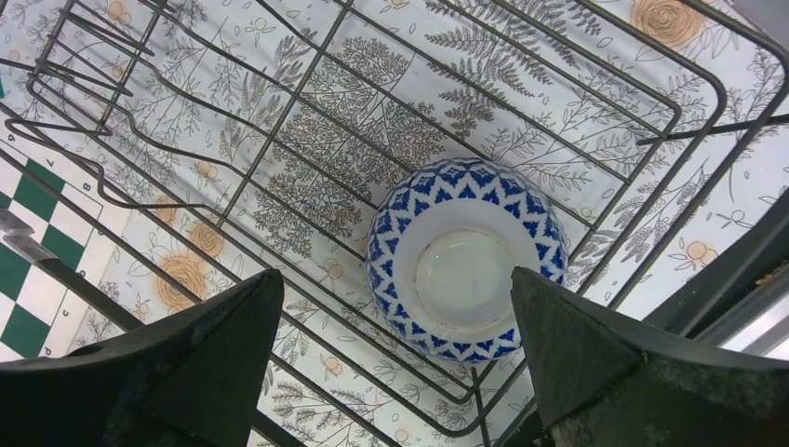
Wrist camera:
Suppose a robot drags the dish rack at (135,53) a little to the right. Relative to the image, is that away from the centre or toward the centre? Toward the centre
Which way, left or right, is the correct direction to pan the camera to centre the dish rack at (135,53)? Left
